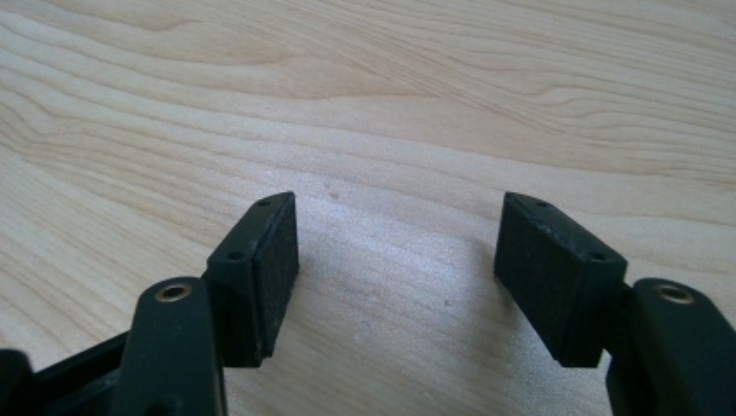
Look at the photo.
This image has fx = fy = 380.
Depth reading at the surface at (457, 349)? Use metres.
Maybe 0.104 meters.
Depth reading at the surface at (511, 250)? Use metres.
Maybe 0.091 meters.
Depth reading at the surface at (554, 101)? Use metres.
Maybe 0.144 meters.
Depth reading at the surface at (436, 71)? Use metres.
Maybe 0.150 meters.
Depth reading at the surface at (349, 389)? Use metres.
Maybe 0.100 meters.
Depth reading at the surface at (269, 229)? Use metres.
Maybe 0.077 meters.
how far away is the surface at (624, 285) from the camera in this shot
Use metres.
The surface at (624, 285) sits about 0.070 meters away.
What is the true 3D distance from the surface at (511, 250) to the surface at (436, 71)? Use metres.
They're about 0.088 meters apart.
